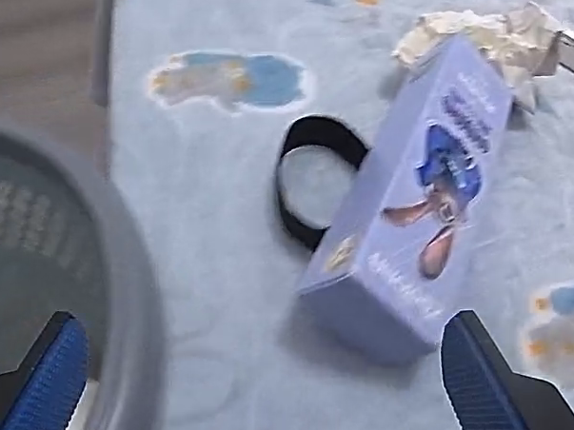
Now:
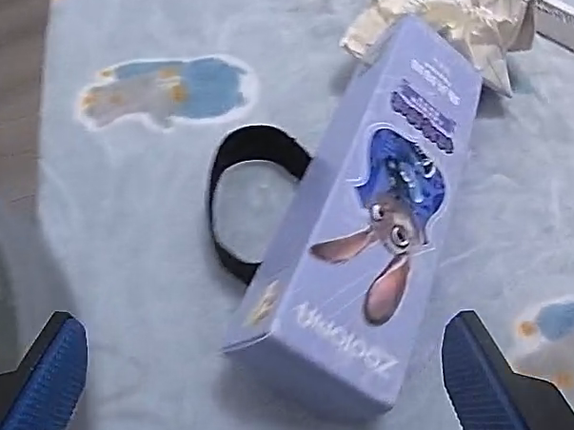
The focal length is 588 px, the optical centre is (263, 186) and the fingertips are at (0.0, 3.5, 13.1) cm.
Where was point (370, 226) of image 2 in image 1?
[426, 200]
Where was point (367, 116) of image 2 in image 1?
[424, 113]
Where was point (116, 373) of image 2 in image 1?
[188, 317]
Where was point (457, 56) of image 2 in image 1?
[493, 74]
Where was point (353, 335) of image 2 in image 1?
[412, 284]
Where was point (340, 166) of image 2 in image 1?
[402, 151]
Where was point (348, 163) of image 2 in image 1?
[410, 148]
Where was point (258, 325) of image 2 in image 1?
[336, 270]
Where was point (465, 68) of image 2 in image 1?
[499, 85]
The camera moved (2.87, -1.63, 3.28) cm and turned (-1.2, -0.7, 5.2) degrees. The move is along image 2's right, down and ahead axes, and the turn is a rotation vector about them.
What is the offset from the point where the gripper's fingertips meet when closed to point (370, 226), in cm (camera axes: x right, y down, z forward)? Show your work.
In image 1: (426, 200)
Lens distortion: small
With the camera's turn undone = (426, 200) rotated by (1.2, 0.7, -5.2) degrees = (434, 173)
Disparity in x = 434 - 370 = 64 px
Pixels from centre = 434 - 263 = 171 px
Depth = (focal length * move right - pixels from centre * move ahead) / disparity = (588 * 2.87 - 171 * 3.28) / 64 = (1687.56 - 560.88) / 64 = 1126.68 / 64 = 17.6 cm
Right of the camera = (x - centre x) * depth / focal length = (370 - 263) * 17.6 / 588 = 3.2 cm
Down from the camera = (y - centre y) * depth / focal length = (226 - 186) * 17.6 / 588 = 1.2 cm
Offset = (right, down, depth) - fingertips = (3.2, 1.2, 17.6) - (0.0, 3.5, 13.1) = (3.2, -2.3, 4.5) cm
Between the fingers? no
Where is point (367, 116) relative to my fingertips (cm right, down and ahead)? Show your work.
In image 1: (424, 113)
Lens distortion: too large to triangulate
Depth ~ 18.9 cm
Right of the camera = (x - centre x) * depth / focal length = (367 - 263) * 18.9 / 588 = 3.3 cm
Down from the camera = (y - centre y) * depth / focal length = (116 - 186) * 18.9 / 588 = -2.2 cm
Offset = (right, down, depth) - fingertips = (3.3, -2.2, 18.9) - (0.0, 3.5, 13.1) = (3.3, -5.7, 5.8) cm
Between the fingers? no
